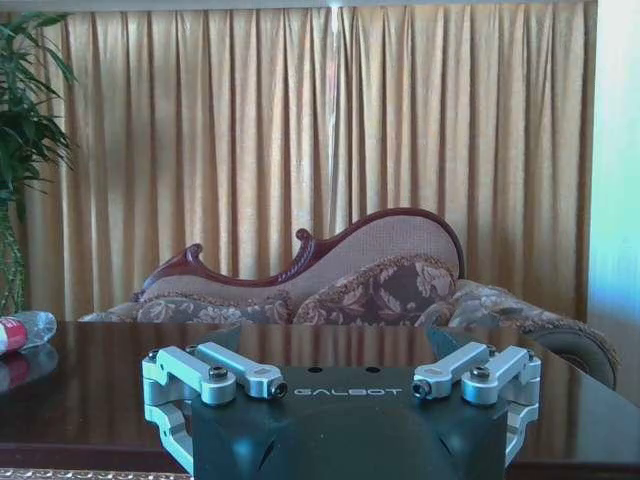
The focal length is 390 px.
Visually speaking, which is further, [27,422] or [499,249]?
[499,249]

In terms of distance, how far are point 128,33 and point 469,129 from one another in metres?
2.261

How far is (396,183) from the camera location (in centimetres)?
252.1

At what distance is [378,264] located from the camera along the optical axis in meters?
1.738

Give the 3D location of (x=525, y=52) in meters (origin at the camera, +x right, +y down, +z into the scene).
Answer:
(1.320, -1.197, 2.438)

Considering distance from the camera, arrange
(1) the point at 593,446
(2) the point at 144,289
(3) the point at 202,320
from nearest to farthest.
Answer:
(1) the point at 593,446
(3) the point at 202,320
(2) the point at 144,289

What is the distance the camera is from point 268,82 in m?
2.478

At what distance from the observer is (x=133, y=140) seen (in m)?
2.527

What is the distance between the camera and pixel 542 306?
2.493 m

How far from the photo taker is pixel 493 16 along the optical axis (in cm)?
243.1

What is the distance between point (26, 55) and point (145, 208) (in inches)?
39.67

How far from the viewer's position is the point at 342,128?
2.473 meters

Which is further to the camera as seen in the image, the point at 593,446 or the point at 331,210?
the point at 331,210

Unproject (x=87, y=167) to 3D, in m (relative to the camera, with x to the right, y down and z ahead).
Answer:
(-1.491, -0.491, 2.539)

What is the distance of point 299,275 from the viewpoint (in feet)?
6.549

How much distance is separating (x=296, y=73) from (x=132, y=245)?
1.549 m

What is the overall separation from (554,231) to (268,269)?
1.853 m

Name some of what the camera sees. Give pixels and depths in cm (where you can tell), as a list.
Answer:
- desk (561, 400): 48.8 cm
- bottle (23, 330)
